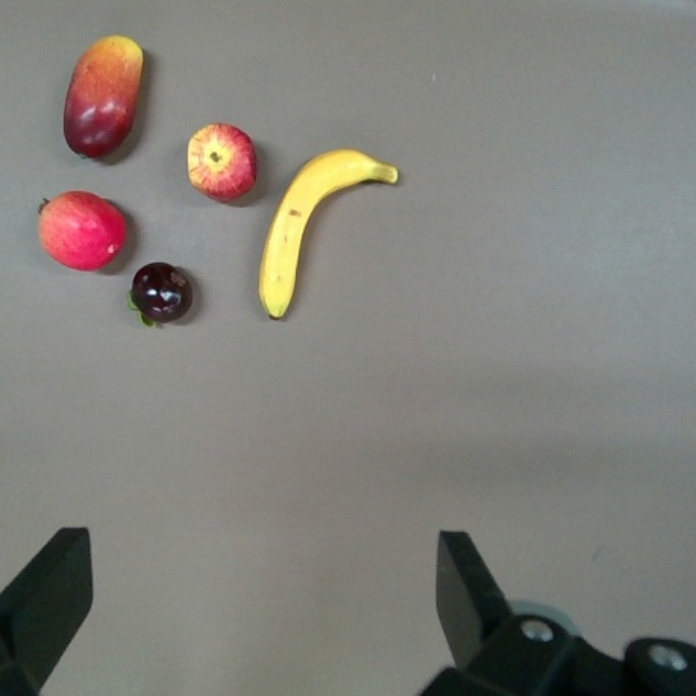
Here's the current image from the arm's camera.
> Lateral shift needed to align the end effector with the dark red round fruit at (x=159, y=287)? Tell me briefly.
5.0 inches left, approximately.
> Please give the horizontal and the vertical move that line up the jaws with the apple at (x=223, y=169). Tell me briefly.
Just 2.5 inches left and 7.3 inches up.
> How much approach distance remains between the fingertips and the apple at (x=223, y=169)? Tell me briefly.
15.8 inches ahead.
> In this picture, how far from the camera is the dark red round fruit at (x=159, y=287)? Tell me briefly.
Approximately 22.4 inches.
